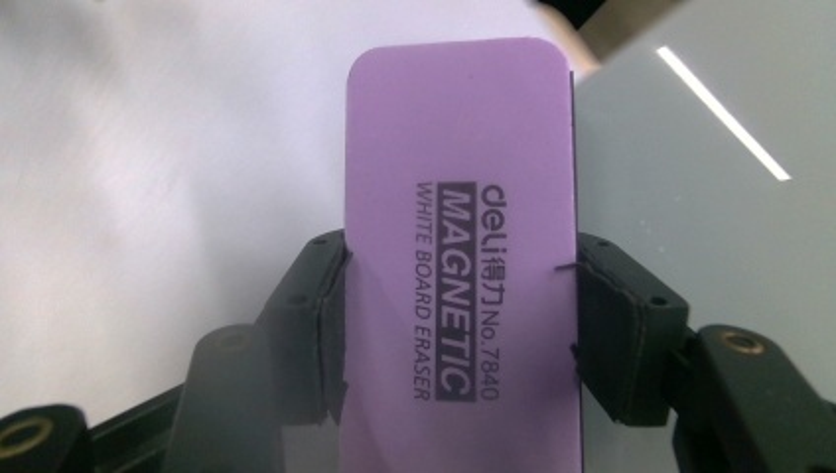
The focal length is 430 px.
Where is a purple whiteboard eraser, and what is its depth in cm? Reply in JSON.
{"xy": [462, 399], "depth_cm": 7.6}
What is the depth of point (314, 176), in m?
0.187
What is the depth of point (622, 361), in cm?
6.7
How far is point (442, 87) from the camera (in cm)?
8.3
